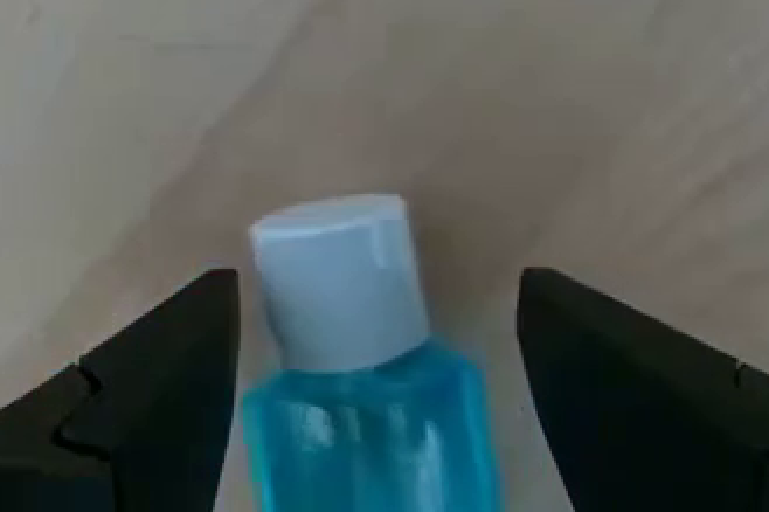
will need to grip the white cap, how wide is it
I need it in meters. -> 0.023
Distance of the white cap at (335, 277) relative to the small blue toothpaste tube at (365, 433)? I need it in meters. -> 0.023
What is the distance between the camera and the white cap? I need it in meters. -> 0.106
